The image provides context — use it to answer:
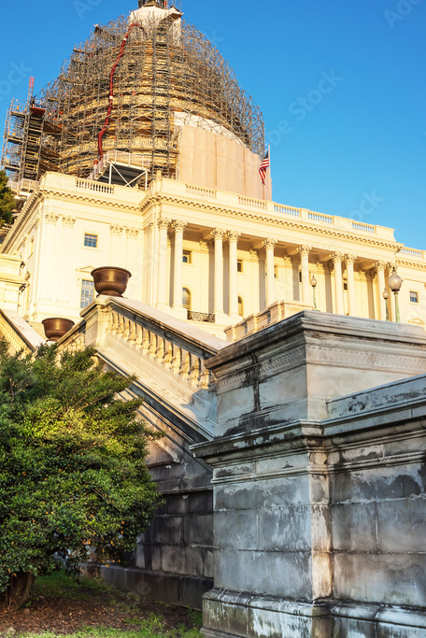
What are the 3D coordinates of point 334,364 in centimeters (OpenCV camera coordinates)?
(103, 39, 634)

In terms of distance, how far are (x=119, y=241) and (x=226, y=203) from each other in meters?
8.81

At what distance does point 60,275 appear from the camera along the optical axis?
5193cm

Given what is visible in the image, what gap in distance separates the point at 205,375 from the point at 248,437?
3968 millimetres

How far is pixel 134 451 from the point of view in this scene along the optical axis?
27.6ft

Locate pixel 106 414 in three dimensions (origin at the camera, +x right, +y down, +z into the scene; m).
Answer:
(-1.21, 1.08, 8.58)

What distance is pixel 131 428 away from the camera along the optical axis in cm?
865

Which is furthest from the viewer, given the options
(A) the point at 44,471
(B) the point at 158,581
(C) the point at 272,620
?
(B) the point at 158,581

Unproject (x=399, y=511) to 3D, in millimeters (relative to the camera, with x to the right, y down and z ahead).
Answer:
(1348, 1387, 5471)

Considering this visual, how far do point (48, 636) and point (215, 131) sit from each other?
6287 cm

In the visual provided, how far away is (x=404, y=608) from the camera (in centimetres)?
528

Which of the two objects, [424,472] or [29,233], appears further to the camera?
[29,233]

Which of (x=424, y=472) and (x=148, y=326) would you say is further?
(x=148, y=326)

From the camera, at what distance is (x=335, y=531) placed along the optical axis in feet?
19.7

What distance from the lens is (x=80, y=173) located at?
214 feet

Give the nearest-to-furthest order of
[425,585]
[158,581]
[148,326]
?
[425,585] → [158,581] → [148,326]

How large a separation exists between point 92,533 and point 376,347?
10.8 ft

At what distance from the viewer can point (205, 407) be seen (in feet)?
33.0

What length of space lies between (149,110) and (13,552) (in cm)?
6327

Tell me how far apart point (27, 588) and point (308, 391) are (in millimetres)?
3986

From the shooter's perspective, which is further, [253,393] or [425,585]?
[253,393]

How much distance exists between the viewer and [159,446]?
10070 mm

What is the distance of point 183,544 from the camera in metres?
8.96
